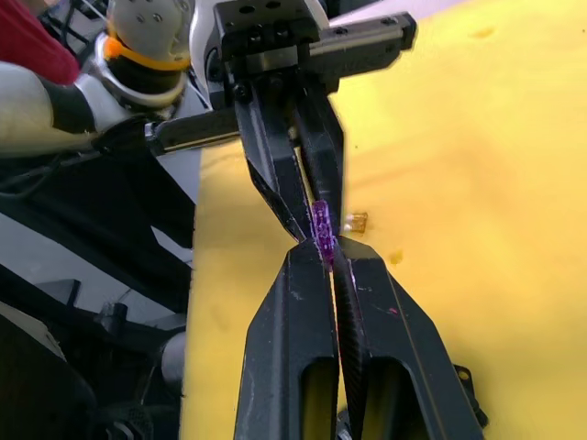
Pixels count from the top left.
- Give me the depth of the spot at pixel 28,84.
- Roughly 0.252 m
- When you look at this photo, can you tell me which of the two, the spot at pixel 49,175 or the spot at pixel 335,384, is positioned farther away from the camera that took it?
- The spot at pixel 49,175
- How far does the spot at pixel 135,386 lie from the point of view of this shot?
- Roughly 0.360 m
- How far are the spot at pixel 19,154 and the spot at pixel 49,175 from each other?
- Roughly 0.029 m
